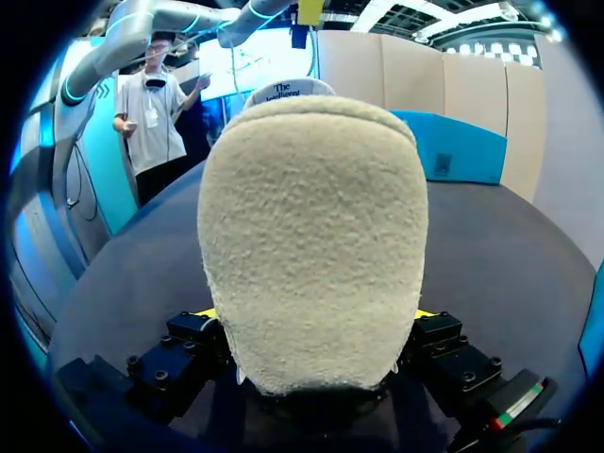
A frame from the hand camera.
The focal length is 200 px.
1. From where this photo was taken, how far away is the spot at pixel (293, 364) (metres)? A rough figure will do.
About 0.05 m.
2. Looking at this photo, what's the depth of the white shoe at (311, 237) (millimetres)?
About 50 mm.
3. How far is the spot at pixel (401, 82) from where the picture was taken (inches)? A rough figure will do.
About 58 in.
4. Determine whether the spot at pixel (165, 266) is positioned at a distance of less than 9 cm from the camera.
No.
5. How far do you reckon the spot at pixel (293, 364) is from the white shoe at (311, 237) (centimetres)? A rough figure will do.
About 4 cm.
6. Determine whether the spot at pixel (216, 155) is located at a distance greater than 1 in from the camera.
Yes.
